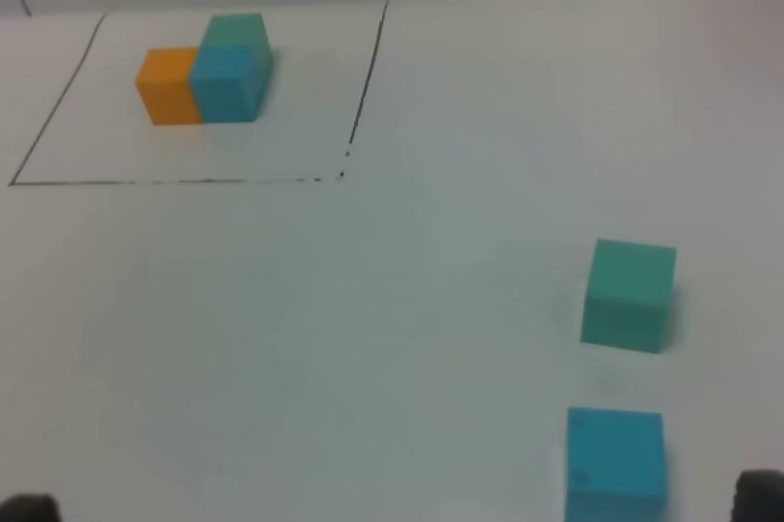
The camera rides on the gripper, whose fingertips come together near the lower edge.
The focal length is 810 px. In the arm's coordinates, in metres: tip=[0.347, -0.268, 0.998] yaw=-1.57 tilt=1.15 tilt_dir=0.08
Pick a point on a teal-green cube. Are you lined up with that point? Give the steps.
Teal-green cube: pixel (628, 293)
Where the gripper would land, going straight down: below the picture
Error right in the picture ≈ 0.102 m
Error up in the picture ≈ 0.206 m
Picture right, in the arm's axes = (cos(yaw), sin(yaw)) = (cos(-1.57), sin(-1.57)) = (0.001, -1.000)
Picture up, in the arm's axes = (-sin(yaw), cos(yaw)) = (1.000, 0.001)
Move = error right · picture right + error up · picture up = 0.102 · (0.001, -1.000) + 0.206 · (1.000, 0.001) = (0.206, -0.102) m
Target = tip + move = (0.347, -0.268) + (0.206, -0.102) = (0.553, -0.370) m
Distance to move = √(0.206² + (-0.102)²) = 0.230 m
Lined up (within 0.02 m)? 0.230 ≥ 0.02, so no
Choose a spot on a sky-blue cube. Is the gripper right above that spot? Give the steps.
Sky-blue cube: pixel (616, 468)
Where the gripper would land, going straight down: below the picture
Error right in the picture ≈ 0.078 m
Error up in the picture ≈ 0.121 m
Picture right, in the arm's axes = (cos(yaw), sin(yaw)) = (cos(-1.57), sin(-1.57)) = (0.001, -1.000)
Picture up, in the arm's axes = (-sin(yaw), cos(yaw)) = (1.000, 0.001)
Move = error right · picture right + error up · picture up = 0.078 · (0.001, -1.000) + 0.121 · (1.000, 0.001) = (0.121, -0.078) m
Target = tip + move = (0.347, -0.268) + (0.121, -0.078) = (0.468, -0.346) m
Distance to move = √(0.121² + (-0.078)²) = 0.144 m
Lined up (within 0.02 m)? 0.144 ≥ 0.02, so no
